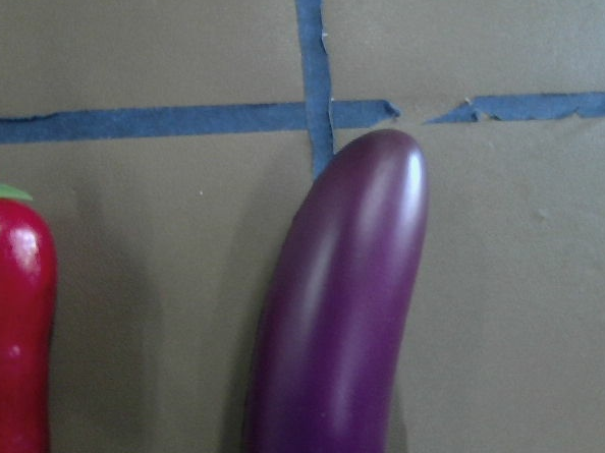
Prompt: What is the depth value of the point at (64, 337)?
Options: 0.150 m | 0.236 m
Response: 0.150 m

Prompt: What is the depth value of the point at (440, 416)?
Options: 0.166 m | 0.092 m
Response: 0.166 m

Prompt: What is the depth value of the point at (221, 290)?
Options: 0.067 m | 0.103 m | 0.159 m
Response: 0.159 m

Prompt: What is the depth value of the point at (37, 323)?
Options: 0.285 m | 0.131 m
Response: 0.131 m

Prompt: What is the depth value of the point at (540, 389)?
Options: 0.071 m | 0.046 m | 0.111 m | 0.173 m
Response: 0.173 m

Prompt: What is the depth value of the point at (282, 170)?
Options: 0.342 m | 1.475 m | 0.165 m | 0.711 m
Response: 0.165 m

